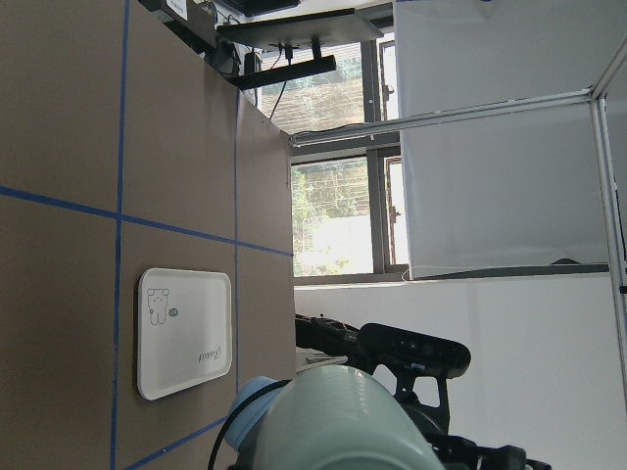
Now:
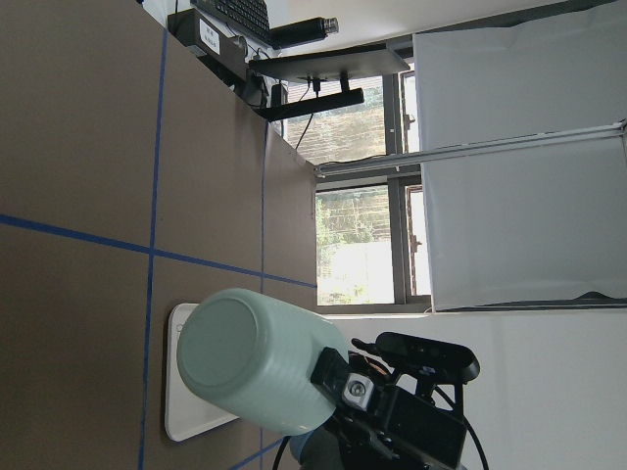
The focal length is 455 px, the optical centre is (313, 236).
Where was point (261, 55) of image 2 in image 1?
[231, 21]
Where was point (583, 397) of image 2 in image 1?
[553, 358]
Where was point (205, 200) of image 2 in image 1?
[174, 167]
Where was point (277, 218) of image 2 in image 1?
[251, 187]
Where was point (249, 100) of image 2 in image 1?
[220, 68]
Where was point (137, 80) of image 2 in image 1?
[98, 44]
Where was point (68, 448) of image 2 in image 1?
[39, 405]
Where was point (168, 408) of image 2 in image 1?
[141, 369]
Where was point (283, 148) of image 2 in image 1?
[256, 116]
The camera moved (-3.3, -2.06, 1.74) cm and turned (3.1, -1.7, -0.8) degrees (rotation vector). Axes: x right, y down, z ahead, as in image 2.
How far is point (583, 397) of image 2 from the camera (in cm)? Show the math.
In image 1: (553, 358)
Lens distortion: small
With the camera's turn undone = (553, 358) rotated by (-3.1, 1.7, 0.8) degrees = (573, 391)
Shift in x = 573 − 583 = -10 px
Pixels from centre = 573 − 313 = 260 px
Depth = (focal length × move right − pixels from centre × move ahead) / shift = (455 × (-3.3) − 260 × 1.74) / (-10) = (-1501.5 − 452.4) / (-10) = -1953.9 / (-10) = 195.4 cm
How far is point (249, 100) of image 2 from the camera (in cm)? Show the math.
In image 1: (220, 68)
Lens distortion: small
With the camera's turn undone = (220, 68) rotated by (-3.1, 1.7, 0.8) degrees = (238, 95)
Shift in x = 238 − 249 = -11 px
Pixels from centre = 238 − 313 = -75 px
Depth = (focal length × move right − pixels from centre × move ahead) / shift = (455 × (-3.3) − (-75) × 1.74) / (-11) = (-1501.5 − (-130.5)) / (-11) = -1371 / (-11) = 124.6 cm
